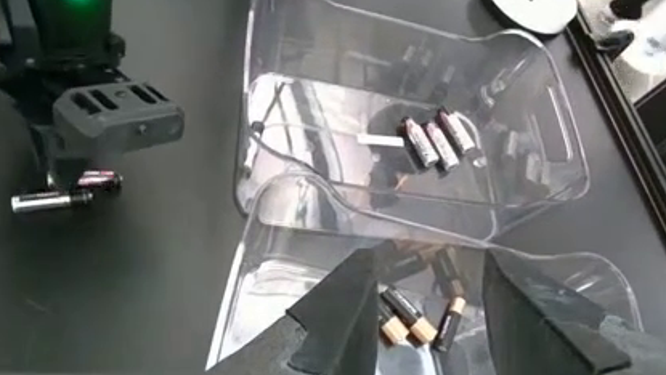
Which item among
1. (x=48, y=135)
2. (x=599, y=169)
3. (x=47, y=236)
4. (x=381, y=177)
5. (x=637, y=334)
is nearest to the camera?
(x=637, y=334)

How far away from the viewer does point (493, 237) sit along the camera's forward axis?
451 mm

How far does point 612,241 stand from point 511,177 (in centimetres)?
13.2

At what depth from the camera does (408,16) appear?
0.569 m

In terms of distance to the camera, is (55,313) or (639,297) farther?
(639,297)

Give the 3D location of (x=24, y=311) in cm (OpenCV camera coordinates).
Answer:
(-18.5, 7.5, 32.8)

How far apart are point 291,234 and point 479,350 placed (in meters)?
0.169

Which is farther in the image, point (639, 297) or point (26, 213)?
point (639, 297)

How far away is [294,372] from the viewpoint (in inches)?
2.32

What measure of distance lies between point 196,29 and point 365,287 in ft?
1.446

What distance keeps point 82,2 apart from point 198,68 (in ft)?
0.560

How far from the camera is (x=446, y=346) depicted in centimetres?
36.3

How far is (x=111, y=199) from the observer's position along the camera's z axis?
376 mm

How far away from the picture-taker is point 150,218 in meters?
0.377

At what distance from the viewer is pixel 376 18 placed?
0.432m

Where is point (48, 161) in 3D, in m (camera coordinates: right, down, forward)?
(-0.183, -0.017, 0.350)

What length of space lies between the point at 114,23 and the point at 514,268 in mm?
453

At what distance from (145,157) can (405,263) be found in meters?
0.210

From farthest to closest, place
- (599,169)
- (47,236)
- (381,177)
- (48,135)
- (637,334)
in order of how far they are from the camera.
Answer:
(599,169)
(381,177)
(47,236)
(48,135)
(637,334)

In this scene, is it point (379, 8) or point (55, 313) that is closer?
point (55, 313)

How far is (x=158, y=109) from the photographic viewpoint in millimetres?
286

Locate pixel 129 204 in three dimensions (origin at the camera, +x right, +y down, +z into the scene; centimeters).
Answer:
(-14.3, 1.2, 37.8)

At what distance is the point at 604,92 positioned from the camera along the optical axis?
1.980 ft
